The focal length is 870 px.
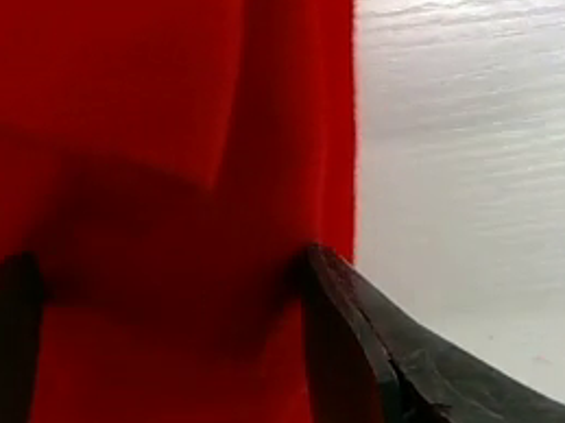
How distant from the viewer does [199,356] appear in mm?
175

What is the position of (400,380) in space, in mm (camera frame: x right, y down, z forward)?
(12, 17, 90)

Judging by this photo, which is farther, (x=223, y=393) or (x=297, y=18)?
(x=223, y=393)

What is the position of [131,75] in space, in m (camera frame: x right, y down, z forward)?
(-0.027, -0.024, 0.152)

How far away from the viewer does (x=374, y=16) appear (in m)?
0.159

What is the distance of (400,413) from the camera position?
0.082 meters

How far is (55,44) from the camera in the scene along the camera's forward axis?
149mm

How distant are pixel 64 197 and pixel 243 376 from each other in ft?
0.169

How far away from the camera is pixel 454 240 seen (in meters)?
0.191

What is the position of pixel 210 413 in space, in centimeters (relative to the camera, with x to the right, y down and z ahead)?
(-1.5, 4.2, 18.2)

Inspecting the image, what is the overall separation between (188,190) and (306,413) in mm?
55

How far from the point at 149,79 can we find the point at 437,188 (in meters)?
0.066

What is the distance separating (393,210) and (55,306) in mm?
73

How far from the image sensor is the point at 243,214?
0.535 ft

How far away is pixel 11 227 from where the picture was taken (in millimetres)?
164

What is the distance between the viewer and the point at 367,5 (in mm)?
158

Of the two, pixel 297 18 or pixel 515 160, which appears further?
pixel 515 160

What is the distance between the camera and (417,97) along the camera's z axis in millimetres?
170

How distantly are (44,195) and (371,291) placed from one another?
0.232 feet

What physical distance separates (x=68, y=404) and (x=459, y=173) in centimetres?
9.5
